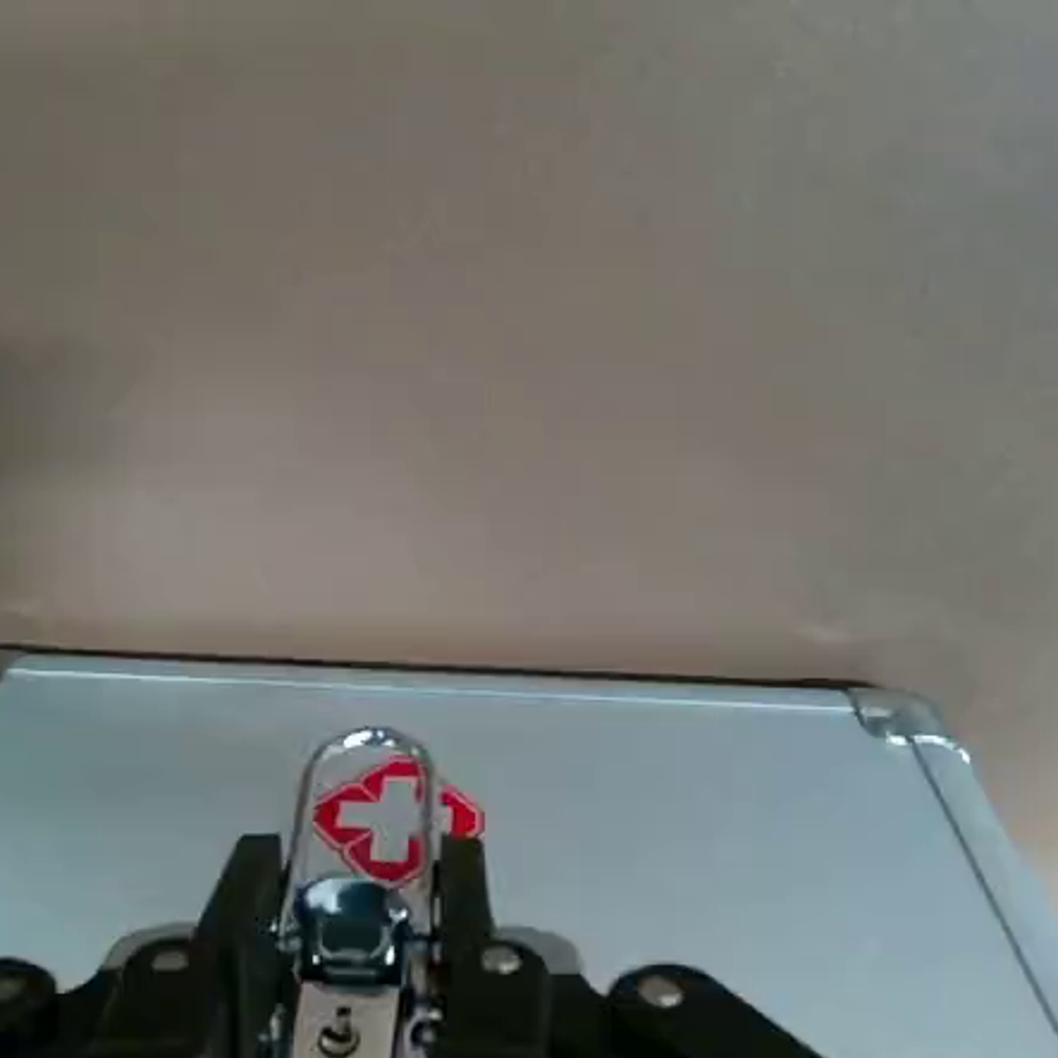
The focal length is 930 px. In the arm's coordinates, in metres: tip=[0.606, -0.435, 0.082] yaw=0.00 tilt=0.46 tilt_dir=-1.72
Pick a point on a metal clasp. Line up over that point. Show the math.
Metal clasp: at (347, 980)
Going straight down, the gripper lands at: (363, 886)
Error right in the picture ≈ -0.001 m
Error up in the picture ≈ -0.001 m
Picture right, in the arm's axes = (cos(yaw), sin(yaw)) = (cos(0.00), sin(0.00)) = (1.000, 0.000)
Picture up, in the arm's axes = (-sin(yaw), cos(yaw)) = (0.000, 1.000)
Move = error right × picture right + error up × picture up = -0.001 × (1.000, 0.000) + (-0.001) × (0.000, 1.000) = (-0.001, -0.001) m
Target = tip + move = (0.606, -0.435) + (-0.001, -0.001) = (0.605, -0.436) m
Distance to move = √((-0.001)² + (-0.001)²) = 0.001 m
Lined up already (within 0.02 m)? 0.001 < 0.02, so yes
